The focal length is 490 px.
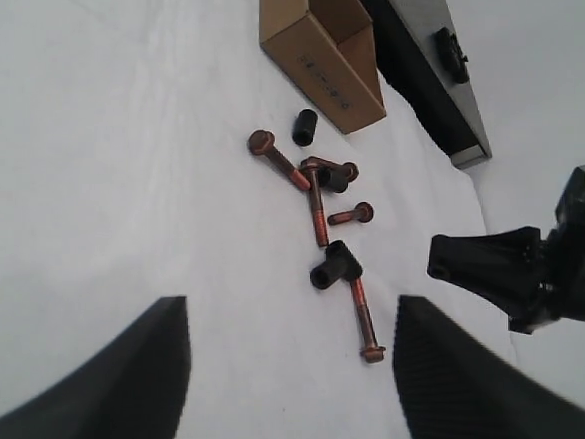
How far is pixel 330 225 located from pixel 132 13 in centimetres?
22.5

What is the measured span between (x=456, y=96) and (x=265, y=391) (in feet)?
2.333

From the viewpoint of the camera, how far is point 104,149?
0.804 ft

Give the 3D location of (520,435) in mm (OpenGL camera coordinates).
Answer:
(29, -28, -65)

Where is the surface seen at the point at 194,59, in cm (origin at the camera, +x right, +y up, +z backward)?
(-6.7, 10.9, -33.3)

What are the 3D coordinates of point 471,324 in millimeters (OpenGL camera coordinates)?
(240, -140, -675)

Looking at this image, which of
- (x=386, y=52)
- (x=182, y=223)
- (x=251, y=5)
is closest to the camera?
(x=182, y=223)

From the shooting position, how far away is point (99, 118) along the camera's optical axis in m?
0.248

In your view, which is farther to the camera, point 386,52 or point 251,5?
point 386,52

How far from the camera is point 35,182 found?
209mm

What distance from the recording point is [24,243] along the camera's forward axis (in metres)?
0.197

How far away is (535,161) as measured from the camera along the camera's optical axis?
0.926 meters

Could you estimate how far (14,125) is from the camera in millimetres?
209

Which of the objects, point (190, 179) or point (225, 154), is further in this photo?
point (225, 154)

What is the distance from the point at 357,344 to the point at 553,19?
36.47 inches

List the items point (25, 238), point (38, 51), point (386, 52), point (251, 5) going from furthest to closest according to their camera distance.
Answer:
point (386, 52), point (251, 5), point (38, 51), point (25, 238)

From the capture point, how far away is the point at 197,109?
0.319 m

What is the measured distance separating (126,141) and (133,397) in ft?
0.669

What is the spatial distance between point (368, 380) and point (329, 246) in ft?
0.356

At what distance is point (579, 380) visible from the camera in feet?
2.514

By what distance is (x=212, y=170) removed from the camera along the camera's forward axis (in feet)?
1.025

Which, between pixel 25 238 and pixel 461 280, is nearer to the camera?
pixel 25 238

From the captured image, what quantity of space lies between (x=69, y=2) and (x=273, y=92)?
0.189m
